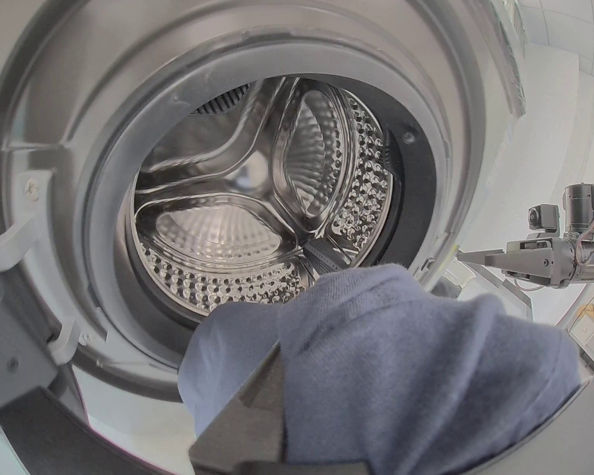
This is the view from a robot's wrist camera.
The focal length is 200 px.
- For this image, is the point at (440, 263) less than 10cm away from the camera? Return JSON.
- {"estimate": false}
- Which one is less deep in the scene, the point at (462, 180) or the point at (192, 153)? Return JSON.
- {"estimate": "point at (462, 180)"}
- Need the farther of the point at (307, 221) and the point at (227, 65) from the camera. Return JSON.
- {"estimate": "point at (307, 221)"}
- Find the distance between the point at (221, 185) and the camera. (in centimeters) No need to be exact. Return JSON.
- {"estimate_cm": 36}
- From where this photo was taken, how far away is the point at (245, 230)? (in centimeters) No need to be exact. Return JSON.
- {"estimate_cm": 45}
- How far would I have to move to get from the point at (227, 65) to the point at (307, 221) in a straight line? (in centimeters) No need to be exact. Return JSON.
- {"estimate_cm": 45}
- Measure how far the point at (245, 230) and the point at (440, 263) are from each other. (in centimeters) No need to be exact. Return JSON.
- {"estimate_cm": 39}
